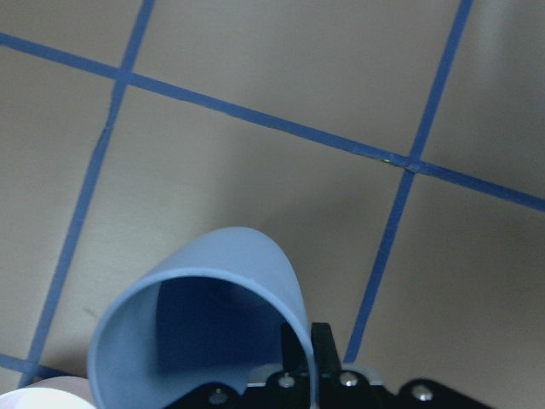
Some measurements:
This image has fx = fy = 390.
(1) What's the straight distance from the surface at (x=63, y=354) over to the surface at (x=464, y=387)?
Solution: 322 mm
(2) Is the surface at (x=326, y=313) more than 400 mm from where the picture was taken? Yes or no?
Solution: no
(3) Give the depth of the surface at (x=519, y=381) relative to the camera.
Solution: 324 mm
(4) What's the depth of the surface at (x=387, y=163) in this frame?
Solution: 319 mm
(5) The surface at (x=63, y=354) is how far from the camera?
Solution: 308 mm
